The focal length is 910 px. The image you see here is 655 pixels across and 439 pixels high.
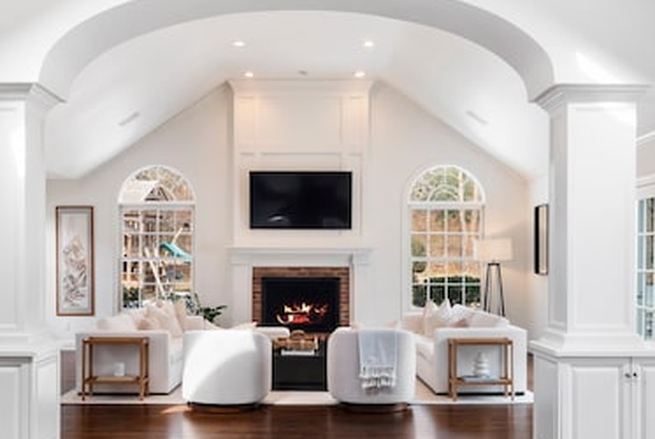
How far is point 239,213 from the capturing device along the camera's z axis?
39.4ft

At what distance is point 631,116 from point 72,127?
20.2 feet

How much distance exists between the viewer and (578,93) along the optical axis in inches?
215

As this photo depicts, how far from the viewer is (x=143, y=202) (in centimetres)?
1231

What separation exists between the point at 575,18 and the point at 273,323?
751 centimetres

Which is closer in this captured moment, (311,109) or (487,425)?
(487,425)

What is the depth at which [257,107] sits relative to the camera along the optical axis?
475 inches

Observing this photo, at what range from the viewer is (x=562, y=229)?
5558 millimetres

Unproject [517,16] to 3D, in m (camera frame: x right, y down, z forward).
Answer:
(1.15, -1.23, 5.47)

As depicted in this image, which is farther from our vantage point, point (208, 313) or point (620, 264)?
point (208, 313)

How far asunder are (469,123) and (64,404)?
19.4 feet

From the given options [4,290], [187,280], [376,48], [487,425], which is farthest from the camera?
[187,280]

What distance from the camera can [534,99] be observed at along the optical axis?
586cm

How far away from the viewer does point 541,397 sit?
5802 millimetres

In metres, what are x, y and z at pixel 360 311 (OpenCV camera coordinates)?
(0.43, 1.20, 12.02)

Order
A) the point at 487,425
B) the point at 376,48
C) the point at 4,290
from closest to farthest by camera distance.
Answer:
1. the point at 4,290
2. the point at 487,425
3. the point at 376,48

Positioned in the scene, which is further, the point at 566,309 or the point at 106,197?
the point at 106,197

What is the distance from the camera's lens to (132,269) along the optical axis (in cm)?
1240

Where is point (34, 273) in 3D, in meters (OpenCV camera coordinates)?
(-1.78, 0.32, 5.49)

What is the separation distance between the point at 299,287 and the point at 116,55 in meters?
4.80

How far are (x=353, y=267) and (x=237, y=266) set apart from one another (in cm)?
152

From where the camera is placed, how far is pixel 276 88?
12091 millimetres

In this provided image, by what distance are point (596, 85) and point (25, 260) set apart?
3546mm
